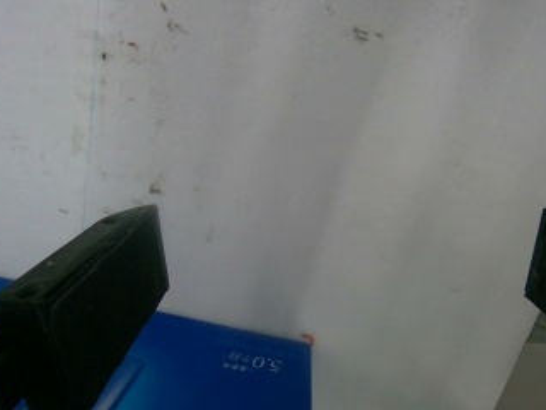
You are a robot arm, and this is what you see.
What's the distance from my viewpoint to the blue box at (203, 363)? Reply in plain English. Looks like 20.7 cm.
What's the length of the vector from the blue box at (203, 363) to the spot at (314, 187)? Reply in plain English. My estimate is 11.5 cm.
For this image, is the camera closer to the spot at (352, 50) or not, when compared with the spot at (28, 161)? yep
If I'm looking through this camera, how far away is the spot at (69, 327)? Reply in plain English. The camera is 6.4 cm from the spot at (69, 327).
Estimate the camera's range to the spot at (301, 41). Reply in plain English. Estimated at 19.3 cm.
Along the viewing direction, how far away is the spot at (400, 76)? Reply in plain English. Somewhere near 19.3 cm.
